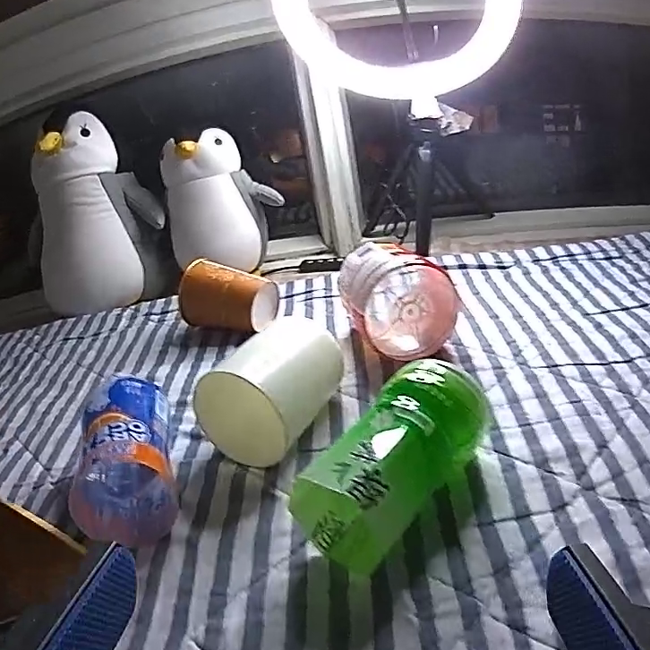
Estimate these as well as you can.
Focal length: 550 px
Operator: Is the white cup located at (269, 389) skinnier than 16 cm? (Y/N)
Robot: Y
Operator: I need the blue bottle located at (124, 490) at the white cup located at (269, 389). Do I move it left or right in the picture?
Robot: right
Operator: right or left: where does the brown paper cup located at (214, 295) have to go to get to the green bottle located at (363, 490)?
Robot: right
